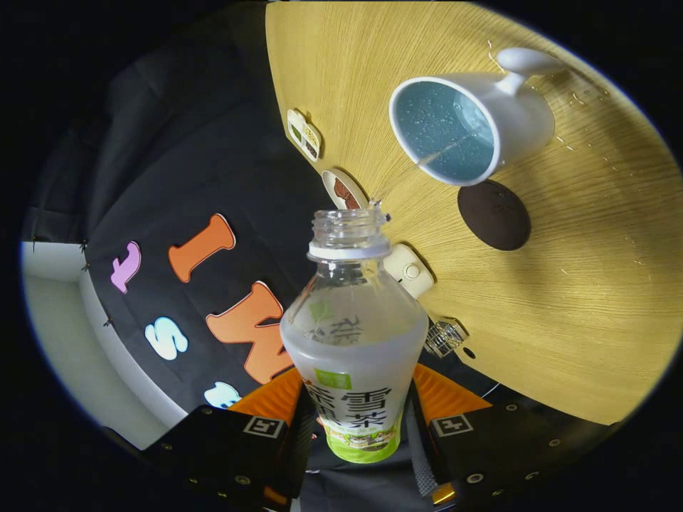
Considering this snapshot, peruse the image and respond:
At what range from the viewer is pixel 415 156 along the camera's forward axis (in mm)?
134

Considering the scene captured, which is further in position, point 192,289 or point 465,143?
point 192,289

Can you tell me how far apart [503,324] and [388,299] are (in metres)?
0.356

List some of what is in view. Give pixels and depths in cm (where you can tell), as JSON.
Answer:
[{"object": "coaster", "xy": [493, 215], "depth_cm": 21.1}, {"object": "cup", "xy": [468, 129], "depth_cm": 14.1}, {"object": "bottle", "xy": [354, 342], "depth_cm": 7.7}, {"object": "table", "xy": [610, 285]}]

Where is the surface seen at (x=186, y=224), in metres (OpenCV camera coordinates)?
(-0.577, -0.140, 0.722)

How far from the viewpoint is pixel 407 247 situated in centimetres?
44.2

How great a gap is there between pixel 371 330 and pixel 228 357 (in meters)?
0.826

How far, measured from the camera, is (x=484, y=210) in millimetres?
219

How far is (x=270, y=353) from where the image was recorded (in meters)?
0.689

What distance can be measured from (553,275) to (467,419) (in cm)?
22.1

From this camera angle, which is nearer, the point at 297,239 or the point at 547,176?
the point at 547,176

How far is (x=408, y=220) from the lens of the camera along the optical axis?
38.9cm

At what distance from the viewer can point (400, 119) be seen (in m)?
0.124

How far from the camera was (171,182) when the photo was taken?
732mm

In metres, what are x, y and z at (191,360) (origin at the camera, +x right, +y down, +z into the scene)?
(-0.597, 0.450, 0.680)

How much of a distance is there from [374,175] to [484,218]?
0.727ft

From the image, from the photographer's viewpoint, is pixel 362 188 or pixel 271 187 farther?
pixel 271 187

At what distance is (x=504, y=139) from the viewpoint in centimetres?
7.4
